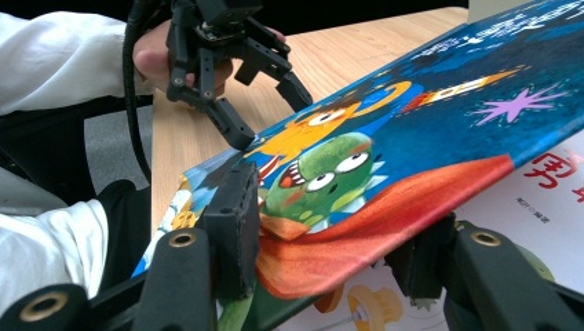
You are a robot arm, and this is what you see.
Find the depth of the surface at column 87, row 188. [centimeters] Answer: Roughly 46.0 centimeters
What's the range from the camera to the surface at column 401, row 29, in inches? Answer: Roughly 20.7 inches
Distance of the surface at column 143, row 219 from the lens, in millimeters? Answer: Roughly 313 millimeters
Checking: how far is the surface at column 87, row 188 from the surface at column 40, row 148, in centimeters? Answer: Roughly 9.6 centimeters
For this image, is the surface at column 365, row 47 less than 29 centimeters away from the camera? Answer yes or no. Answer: No
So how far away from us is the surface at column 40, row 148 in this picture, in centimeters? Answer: Roughly 38.4 centimeters
